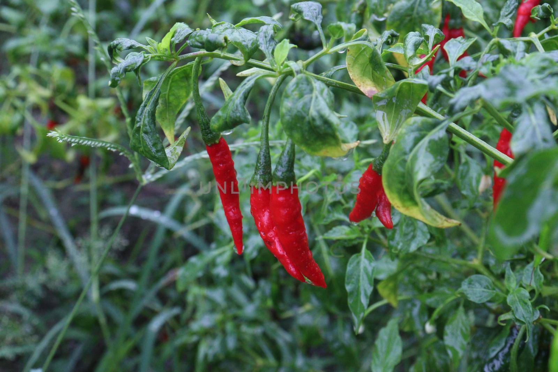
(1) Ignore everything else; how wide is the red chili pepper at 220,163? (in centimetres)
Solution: 1.0 cm
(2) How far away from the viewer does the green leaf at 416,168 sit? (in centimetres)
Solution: 26.4 cm
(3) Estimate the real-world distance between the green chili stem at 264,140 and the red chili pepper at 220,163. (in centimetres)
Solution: 3.6 cm
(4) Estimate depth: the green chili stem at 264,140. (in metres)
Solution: 0.315 m
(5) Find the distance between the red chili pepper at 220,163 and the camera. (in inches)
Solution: 13.5 in
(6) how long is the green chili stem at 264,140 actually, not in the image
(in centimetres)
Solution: 4.9 cm
